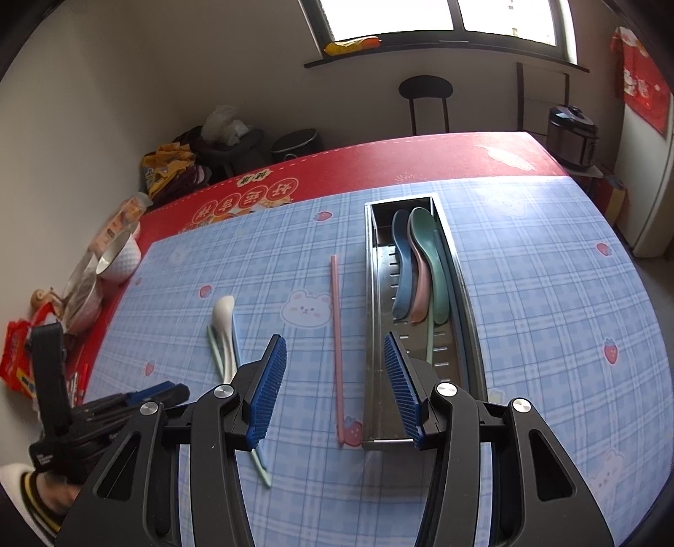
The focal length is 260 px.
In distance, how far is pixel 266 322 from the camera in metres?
0.31

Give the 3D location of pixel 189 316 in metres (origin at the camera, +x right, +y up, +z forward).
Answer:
(-0.220, -0.058, 0.358)

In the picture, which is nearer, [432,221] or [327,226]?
[432,221]

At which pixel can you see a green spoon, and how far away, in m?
(429,252), 0.273 m

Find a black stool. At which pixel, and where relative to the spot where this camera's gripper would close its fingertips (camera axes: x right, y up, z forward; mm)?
[425,90], offset (409, 865, 737)

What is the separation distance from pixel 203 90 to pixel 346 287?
4.507 ft

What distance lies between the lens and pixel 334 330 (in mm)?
276

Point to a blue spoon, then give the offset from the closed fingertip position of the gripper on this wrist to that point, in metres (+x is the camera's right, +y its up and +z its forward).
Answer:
(405,277), offset (0.076, 0.038, 0.138)

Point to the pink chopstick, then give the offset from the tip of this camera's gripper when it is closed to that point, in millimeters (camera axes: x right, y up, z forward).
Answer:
[336, 294], offset (4, 19, 170)

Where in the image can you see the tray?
[371, 294]

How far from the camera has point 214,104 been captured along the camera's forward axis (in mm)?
1034

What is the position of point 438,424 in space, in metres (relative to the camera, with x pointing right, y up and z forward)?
(0.032, -0.044, 0.065)

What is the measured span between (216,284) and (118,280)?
0.37m

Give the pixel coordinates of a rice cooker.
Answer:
[573, 134]

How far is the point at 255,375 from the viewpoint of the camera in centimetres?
8.9

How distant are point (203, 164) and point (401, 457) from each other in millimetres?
1222

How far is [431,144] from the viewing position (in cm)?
47.0

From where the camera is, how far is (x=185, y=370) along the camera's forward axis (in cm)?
29.7

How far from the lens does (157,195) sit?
800 mm

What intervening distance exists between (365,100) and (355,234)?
3.356 feet

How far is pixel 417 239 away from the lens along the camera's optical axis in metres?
0.29

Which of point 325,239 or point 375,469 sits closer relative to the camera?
point 375,469

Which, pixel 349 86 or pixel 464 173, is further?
pixel 349 86
